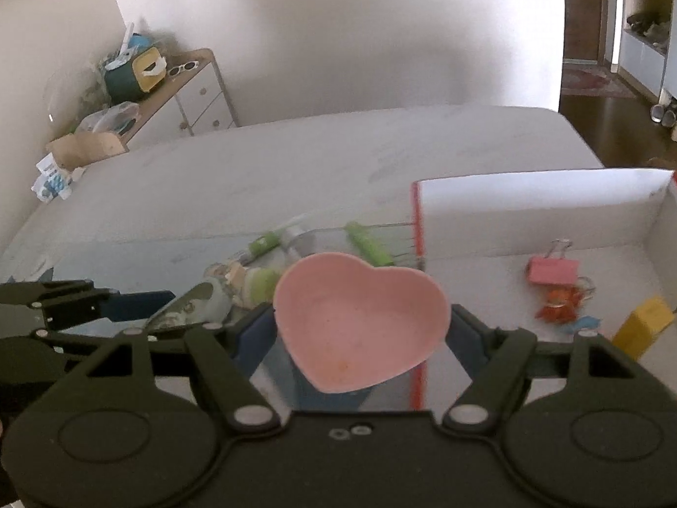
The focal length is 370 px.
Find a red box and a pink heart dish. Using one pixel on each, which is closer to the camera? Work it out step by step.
Red box: at (674, 205), depth ≈ 26.2 cm
Pink heart dish: at (358, 322), depth ≈ 14.0 cm
Compare the depths: 14.0 < 26.2
Closer: pink heart dish
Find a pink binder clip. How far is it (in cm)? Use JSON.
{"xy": [554, 271], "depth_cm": 30.7}
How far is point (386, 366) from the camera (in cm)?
13.0
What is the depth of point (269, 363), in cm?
32.2
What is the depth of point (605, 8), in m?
1.97
